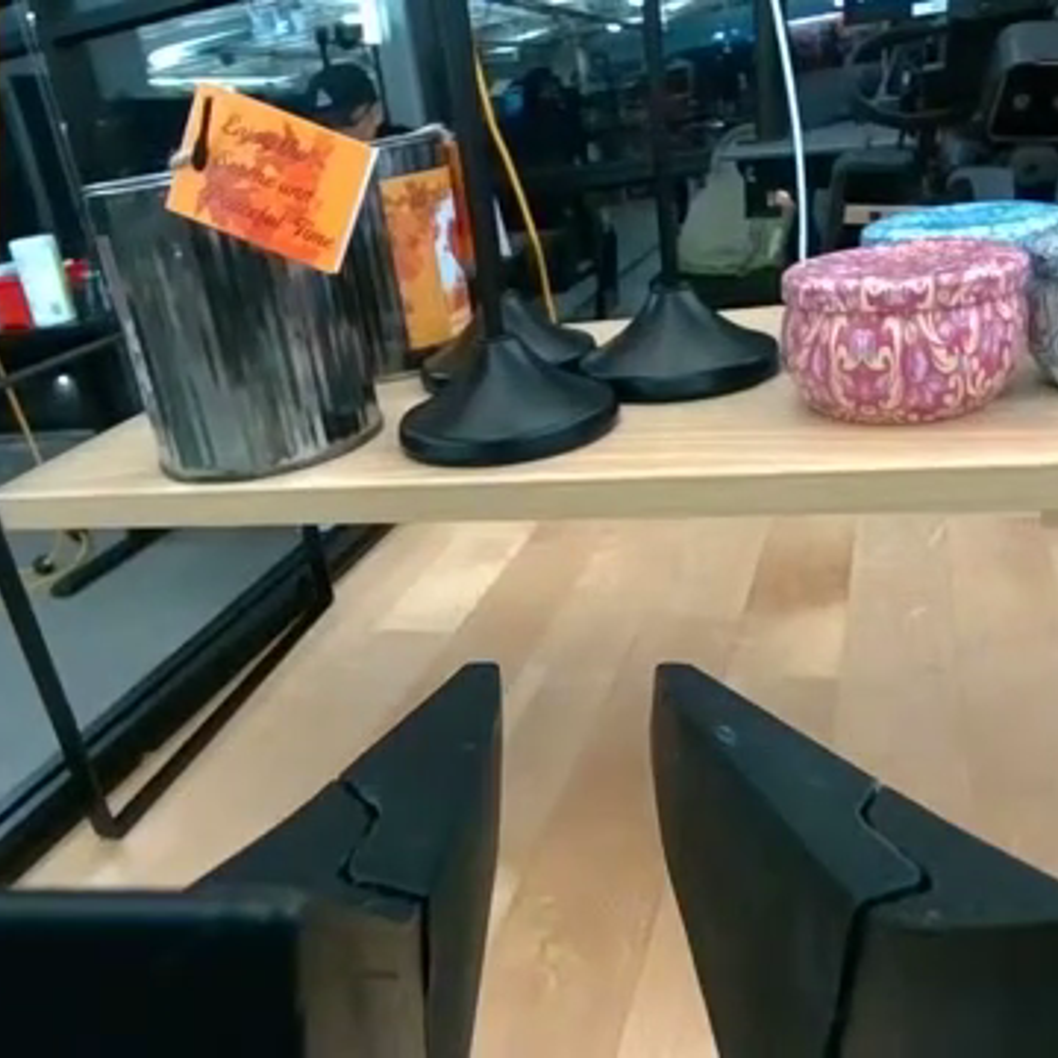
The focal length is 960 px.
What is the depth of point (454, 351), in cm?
36.6
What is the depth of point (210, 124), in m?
0.254
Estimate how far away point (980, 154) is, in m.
0.507
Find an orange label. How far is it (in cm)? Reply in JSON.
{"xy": [271, 180], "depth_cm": 26.0}
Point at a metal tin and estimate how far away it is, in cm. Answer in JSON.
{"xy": [251, 339], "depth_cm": 28.5}
